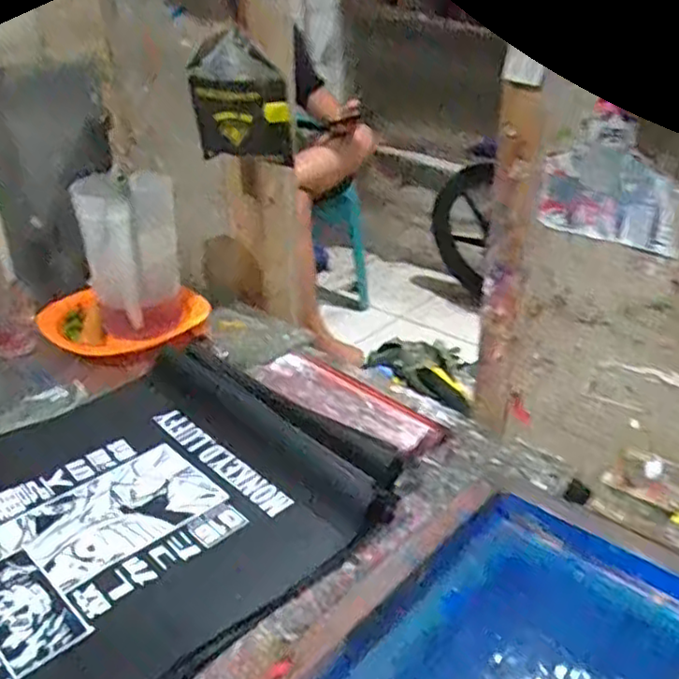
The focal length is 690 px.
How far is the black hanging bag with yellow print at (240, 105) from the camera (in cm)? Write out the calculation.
Opposite edges: (231, 26), (255, 157)
Physical span ≈ 18.3 cm
Span in pixels = √((255 − 231)² + (157 − 26)²) = 133 px
Depth = focal length × physical span ÷ span in pixels = 690 × 18.3 ÷ 133 = 94.9 cm
